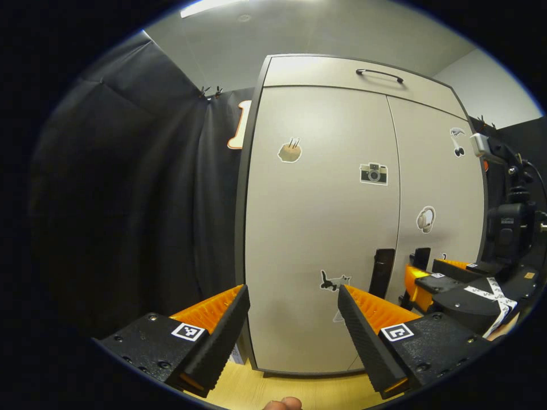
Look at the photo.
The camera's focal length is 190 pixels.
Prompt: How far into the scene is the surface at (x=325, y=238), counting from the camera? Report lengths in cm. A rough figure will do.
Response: 26 cm.

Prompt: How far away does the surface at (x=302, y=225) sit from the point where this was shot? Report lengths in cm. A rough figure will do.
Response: 26 cm.

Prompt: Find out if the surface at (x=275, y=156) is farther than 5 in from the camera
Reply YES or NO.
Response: YES.

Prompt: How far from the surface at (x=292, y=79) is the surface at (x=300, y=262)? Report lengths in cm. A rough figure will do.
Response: 38 cm.

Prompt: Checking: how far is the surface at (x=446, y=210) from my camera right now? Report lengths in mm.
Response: 221 mm.

